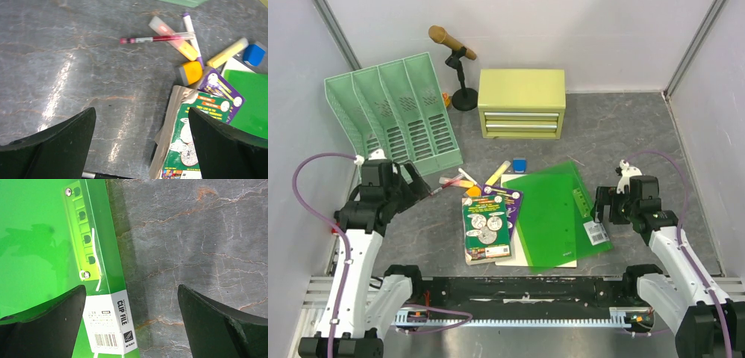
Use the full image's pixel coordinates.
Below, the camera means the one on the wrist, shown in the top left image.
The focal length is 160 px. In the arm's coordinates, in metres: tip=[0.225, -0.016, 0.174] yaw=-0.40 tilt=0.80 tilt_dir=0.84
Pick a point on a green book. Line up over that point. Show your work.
Green book: at (186, 149)
Spot straight below the gripper: (114, 88)
Error right in the picture ≈ 0.131 m
Error up in the picture ≈ -0.119 m
Picture right, in the arm's axes = (cos(yaw), sin(yaw)) = (cos(-0.40), sin(-0.40)) = (0.921, -0.389)
Picture up, in the arm's axes = (-sin(yaw), cos(yaw)) = (0.389, 0.921)
Move = error right × picture right + error up × picture up = 0.131 × (0.921, -0.389) + (-0.119) × (0.389, 0.921) = (0.074, -0.161) m
Goal = tip + move = (0.225, -0.016) + (0.074, -0.161) = (0.299, -0.177) m
Length of the move = √(0.074² + (-0.161)²) = 0.177 m
Lined up already (within 0.02 m)? 0.177 ≥ 0.02, so no
